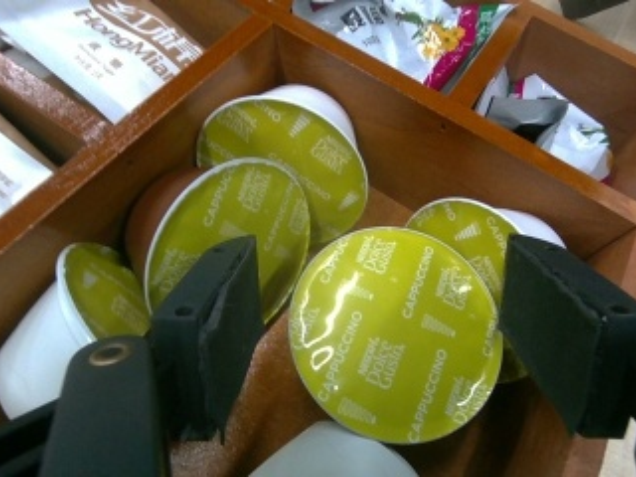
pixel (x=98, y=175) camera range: 10.4 cm
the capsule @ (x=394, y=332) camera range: 9.9 cm
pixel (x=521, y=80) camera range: 16.1 cm
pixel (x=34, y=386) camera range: 8.9 cm
